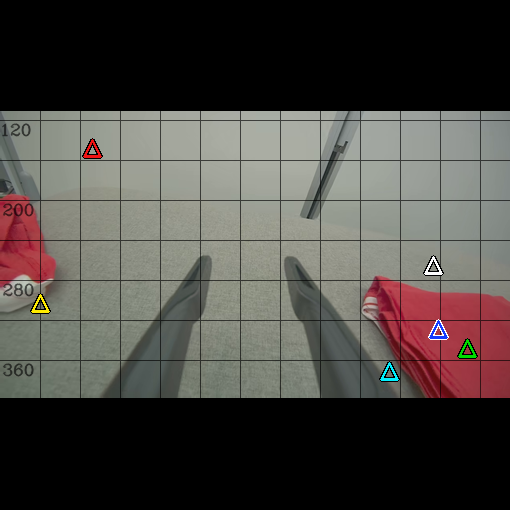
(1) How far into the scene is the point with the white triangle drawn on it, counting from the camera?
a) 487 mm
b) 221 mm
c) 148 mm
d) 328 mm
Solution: d)
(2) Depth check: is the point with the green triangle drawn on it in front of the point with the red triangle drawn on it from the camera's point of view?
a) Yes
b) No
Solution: a)
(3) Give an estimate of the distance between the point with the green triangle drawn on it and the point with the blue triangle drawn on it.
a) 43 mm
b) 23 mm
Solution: b)
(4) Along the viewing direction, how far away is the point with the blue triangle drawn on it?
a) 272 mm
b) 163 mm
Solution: b)
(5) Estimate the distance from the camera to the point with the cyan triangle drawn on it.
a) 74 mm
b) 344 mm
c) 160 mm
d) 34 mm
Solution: c)
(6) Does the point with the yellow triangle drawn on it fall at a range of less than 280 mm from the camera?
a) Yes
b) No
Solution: a)
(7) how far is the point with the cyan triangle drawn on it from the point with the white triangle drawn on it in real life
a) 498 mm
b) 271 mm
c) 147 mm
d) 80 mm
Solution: b)
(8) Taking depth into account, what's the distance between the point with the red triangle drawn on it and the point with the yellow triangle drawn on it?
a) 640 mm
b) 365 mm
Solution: a)
